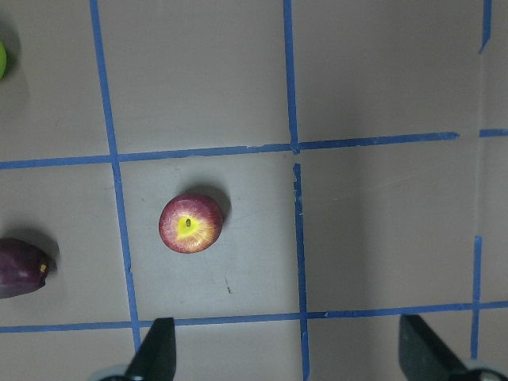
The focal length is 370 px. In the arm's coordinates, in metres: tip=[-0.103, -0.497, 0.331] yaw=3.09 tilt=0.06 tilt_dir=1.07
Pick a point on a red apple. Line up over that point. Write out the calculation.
Red apple: pixel (191, 224)
Where the gripper would land: (272, 194)
Gap right in the image ≈ -0.098 m
Gap up in the image ≈ -0.026 m
Image right, in the arm's axes = (cos(yaw), sin(yaw)) = (cos(3.09), sin(3.09)) = (-0.999, 0.052)
Image up, in the arm's axes = (-sin(yaw), cos(yaw)) = (-0.052, -0.999)
Move = gap right × image right + gap up × image up = -0.098 × (-0.999, 0.052) + (-0.026) × (-0.052, -0.999) = (0.099, 0.021) m
Goal = tip + move = (-0.103, -0.497) + (0.099, 0.021) = (-0.004, -0.476) m
Distance to move = √(0.099² + 0.021²) = 0.101 m
Lined up to begin with (within 0.02 m)? 0.101 ≥ 0.02, so no
